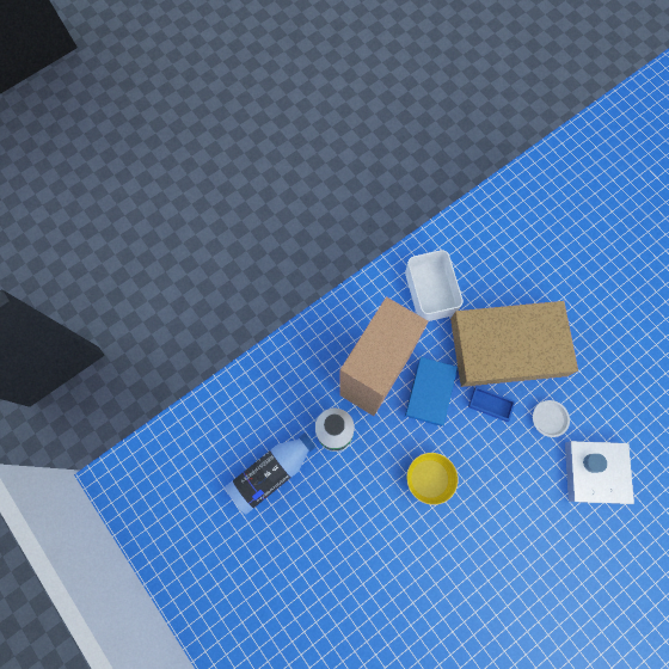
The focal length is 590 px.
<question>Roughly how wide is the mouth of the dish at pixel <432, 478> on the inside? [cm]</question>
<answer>7.8</answer>
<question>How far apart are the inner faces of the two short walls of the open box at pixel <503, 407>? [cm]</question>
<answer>6.2</answer>
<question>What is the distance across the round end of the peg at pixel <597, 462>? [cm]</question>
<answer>3.0</answer>
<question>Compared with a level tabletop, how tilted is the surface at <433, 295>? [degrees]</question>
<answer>0</answer>
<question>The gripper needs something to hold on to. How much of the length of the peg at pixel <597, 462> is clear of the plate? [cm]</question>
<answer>2.0</answer>
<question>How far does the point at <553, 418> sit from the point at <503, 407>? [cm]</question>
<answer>8.4</answer>
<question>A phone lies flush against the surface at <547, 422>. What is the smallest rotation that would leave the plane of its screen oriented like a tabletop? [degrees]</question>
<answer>0</answer>
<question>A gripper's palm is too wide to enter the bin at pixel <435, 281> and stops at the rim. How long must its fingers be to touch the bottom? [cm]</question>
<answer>4.7</answer>
